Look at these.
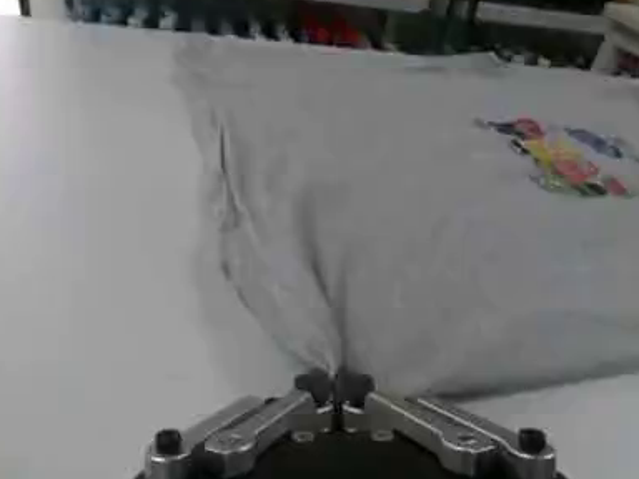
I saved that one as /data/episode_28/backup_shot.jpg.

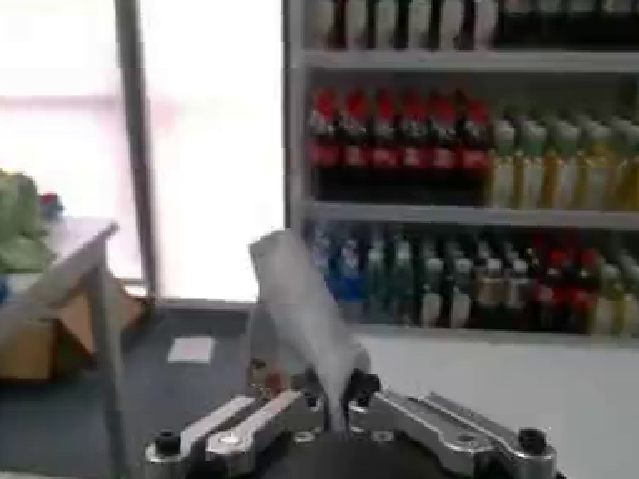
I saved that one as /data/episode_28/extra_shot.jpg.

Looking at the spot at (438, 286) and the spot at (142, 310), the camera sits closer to the spot at (438, 286).
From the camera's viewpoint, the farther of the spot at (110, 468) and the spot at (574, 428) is the spot at (110, 468).
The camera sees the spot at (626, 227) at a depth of 1341 mm.
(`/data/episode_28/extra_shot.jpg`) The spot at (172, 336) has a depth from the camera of 2083 mm.
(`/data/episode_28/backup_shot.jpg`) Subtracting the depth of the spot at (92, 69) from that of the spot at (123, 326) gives -244 mm.
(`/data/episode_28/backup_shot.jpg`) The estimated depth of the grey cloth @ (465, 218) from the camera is 354 mm.
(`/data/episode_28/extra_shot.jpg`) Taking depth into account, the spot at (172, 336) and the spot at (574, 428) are 1774 mm apart.
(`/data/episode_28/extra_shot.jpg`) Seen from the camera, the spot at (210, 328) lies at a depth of 2152 mm.
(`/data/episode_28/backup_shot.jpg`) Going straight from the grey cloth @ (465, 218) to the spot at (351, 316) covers 127 mm.
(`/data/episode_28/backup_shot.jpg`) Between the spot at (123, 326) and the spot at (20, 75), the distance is 315 mm.
